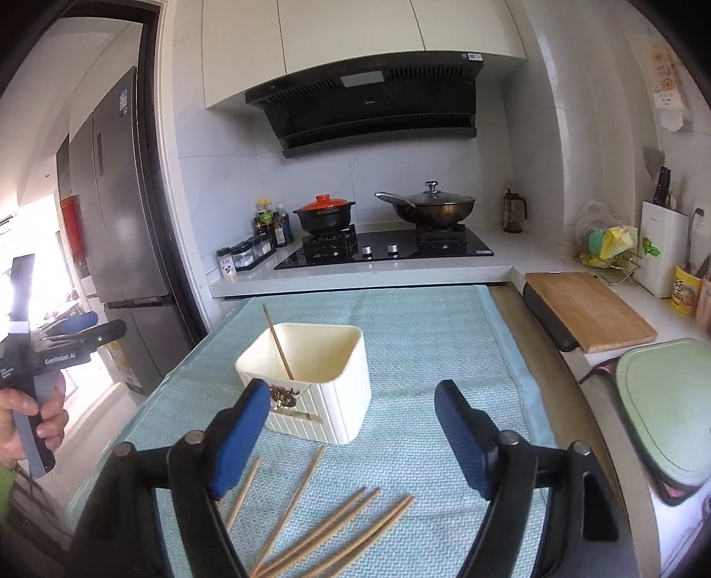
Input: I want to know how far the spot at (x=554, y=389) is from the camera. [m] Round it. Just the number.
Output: 0.35
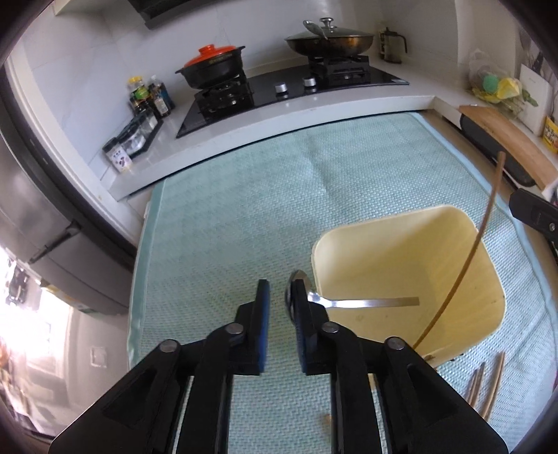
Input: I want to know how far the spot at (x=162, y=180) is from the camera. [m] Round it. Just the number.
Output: 0.52
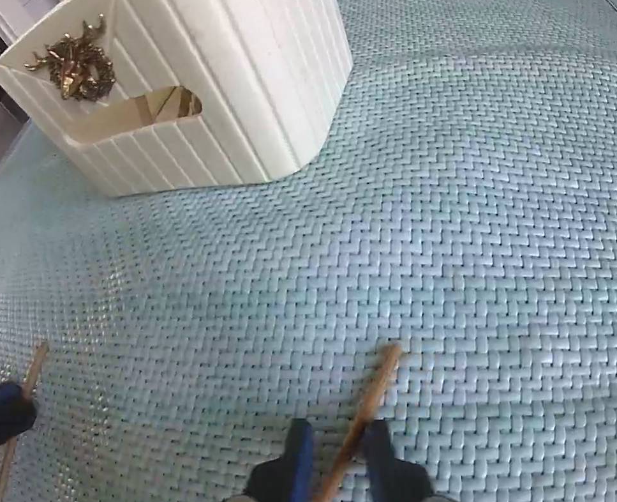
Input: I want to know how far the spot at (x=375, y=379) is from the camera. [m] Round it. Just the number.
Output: 0.13
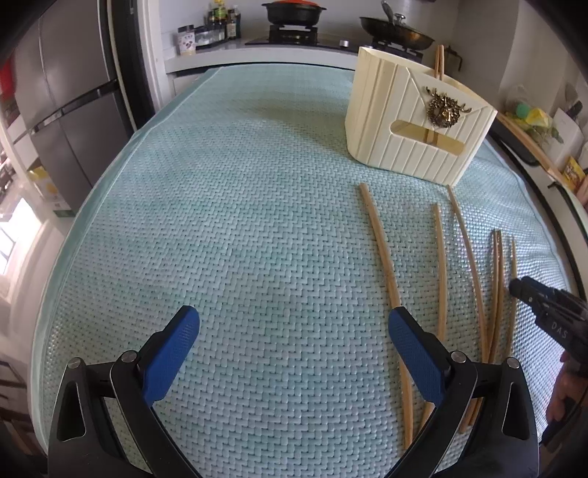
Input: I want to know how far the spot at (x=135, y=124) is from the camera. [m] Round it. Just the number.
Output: 0.58
